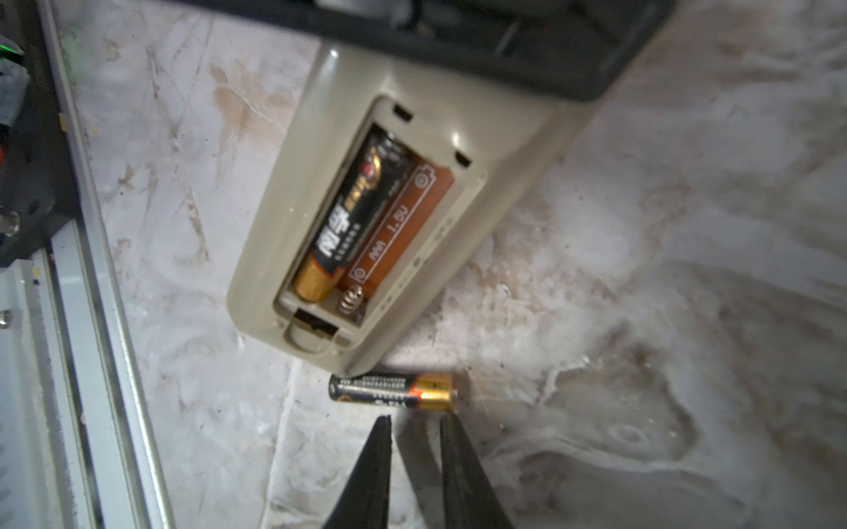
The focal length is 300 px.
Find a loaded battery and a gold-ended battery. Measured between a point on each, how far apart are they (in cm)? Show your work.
Loaded battery: pixel (377, 173), depth ≈ 6.1 cm
Gold-ended battery: pixel (407, 390), depth ≈ 9.6 cm
Difference across the image ≈ 5.6 cm
Depth difference = 9.6 − 6.1 = 3.5 cm
Total distance = √(difference across the image² + depth difference²) = √(5.6² + 3.5²) = 6.6 cm
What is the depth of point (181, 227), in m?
0.144
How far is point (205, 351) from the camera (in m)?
0.132
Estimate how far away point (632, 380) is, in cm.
8.5
